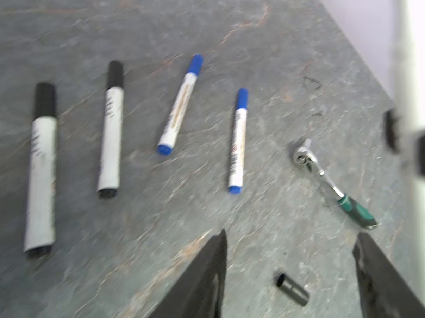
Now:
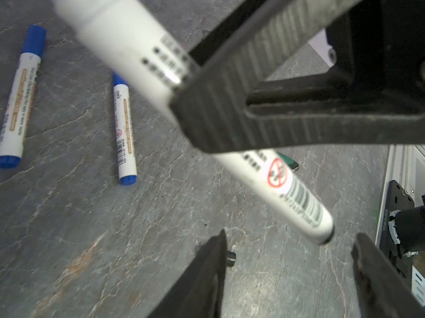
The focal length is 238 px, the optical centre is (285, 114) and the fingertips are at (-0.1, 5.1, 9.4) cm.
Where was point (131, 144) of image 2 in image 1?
[242, 159]
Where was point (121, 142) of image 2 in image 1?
[235, 155]
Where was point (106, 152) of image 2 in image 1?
[222, 161]
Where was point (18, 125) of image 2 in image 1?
[176, 125]
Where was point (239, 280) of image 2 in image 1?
out of view
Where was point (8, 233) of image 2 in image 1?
[153, 205]
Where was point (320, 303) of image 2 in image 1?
out of view
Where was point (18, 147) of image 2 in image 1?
[173, 140]
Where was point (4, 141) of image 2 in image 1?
[167, 134]
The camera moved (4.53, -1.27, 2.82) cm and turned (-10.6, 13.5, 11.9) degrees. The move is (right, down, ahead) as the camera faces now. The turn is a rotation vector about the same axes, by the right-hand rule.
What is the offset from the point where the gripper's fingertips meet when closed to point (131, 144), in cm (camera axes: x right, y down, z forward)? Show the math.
Same point in image 1: (242, 159)
Lens distortion: small
Without the rotation = (242, 159) rotated by (10.6, -13.5, -11.9) degrees = (189, 130)
Disparity in x = 189 - 131 = 58 px
Pixels from centre = 189 - 285 = -96 px
Depth = (focal length · move right - pixels from centre · move ahead) / disparity = (238 · 4.53 - (-96) · 2.82) / 58 = (1078.14 - (-270.72)) / 58 = 1348.86 / 58 = 23.3 cm
Right of the camera = (x - centre x) · depth / focal length = (131 - 285) · 23.3 / 238 = -15.1 cm
Down from the camera = (y - centre y) · depth / focal length = (144 - 114) · 23.3 / 238 = 2.9 cm
From the fingertips = (right, down, depth) - fingertips = (-15.1, 2.9, 23.3) - (-0.1, 5.1, 9.4) = (-15.0, -2.2, 13.9) cm
Is that point where the fingertips would close? no
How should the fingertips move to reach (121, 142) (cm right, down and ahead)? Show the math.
Same point in image 1: (235, 155)
Lens distortion: small
Without the rotation = (235, 155) rotated by (10.6, -13.5, -11.9) degrees = (180, 128)
Disparity in x = 180 - 121 = 59 px
Pixels from centre = 180 - 285 = -105 px
Depth = (focal length · move right - pixels from centre · move ahead) / disparity = (238 · 4.53 - (-105) · 2.82) / 59 = (1078.14 - (-296.1)) / 59 = 1374.24 / 59 = 23.3 cm
Right of the camera ≈ -16.1 cm
Down from the camera ≈ 2.6 cm
From the fingertips = (right, down, depth) - fingertips = (-16.1, 2.6, 23.3) - (-0.1, 5.1, 9.4) = (-16.0, -2.5, 13.9) cm
Is that point where the fingertips would close? no
